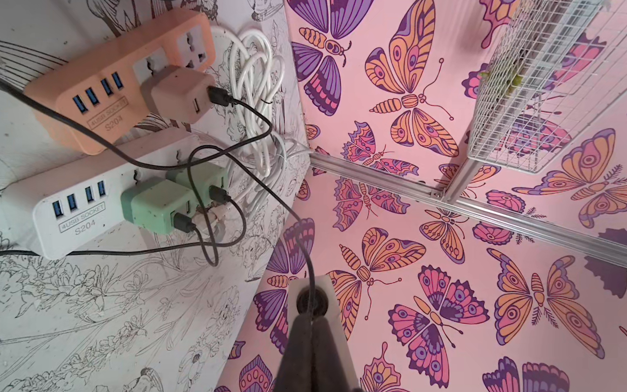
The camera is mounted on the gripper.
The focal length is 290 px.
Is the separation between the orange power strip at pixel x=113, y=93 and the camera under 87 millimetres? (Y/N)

N

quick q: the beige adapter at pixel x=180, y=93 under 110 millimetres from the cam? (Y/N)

N

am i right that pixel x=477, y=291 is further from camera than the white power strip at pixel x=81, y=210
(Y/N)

Y

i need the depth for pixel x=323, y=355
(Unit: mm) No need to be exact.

78

